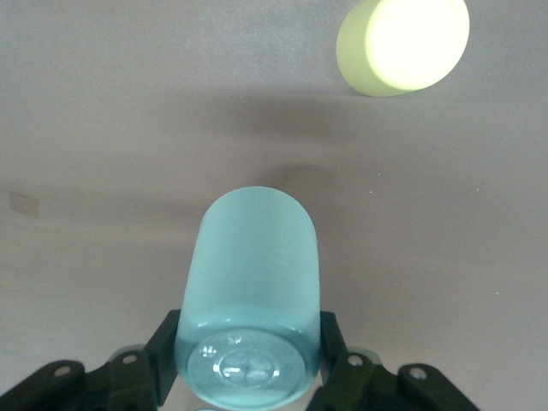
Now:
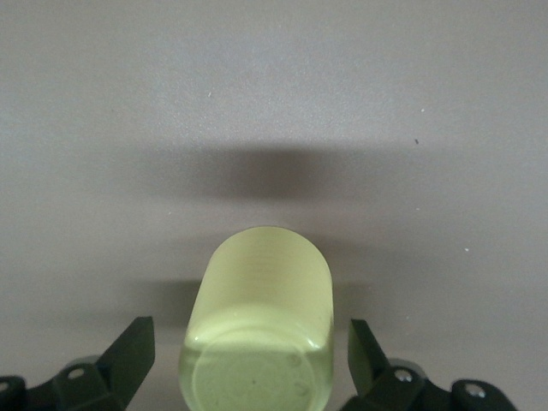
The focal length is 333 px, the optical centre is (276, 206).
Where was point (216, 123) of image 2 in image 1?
out of view
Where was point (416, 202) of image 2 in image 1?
out of view
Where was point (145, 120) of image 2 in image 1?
out of view
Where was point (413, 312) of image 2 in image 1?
[494, 69]
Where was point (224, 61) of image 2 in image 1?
out of view
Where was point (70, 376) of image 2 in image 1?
on the gripper
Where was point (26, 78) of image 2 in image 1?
out of view
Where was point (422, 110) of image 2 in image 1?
out of view
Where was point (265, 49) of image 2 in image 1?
out of view
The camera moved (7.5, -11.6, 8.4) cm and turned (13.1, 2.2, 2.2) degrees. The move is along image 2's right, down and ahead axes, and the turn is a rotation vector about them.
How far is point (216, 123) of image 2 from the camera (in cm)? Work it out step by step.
Same point in image 1: out of view, so can't triangulate
Depth by eye ≈ 18.3 cm
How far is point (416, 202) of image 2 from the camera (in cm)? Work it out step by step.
Same point in image 1: out of view, so can't triangulate
Depth by eye ≈ 18.7 cm
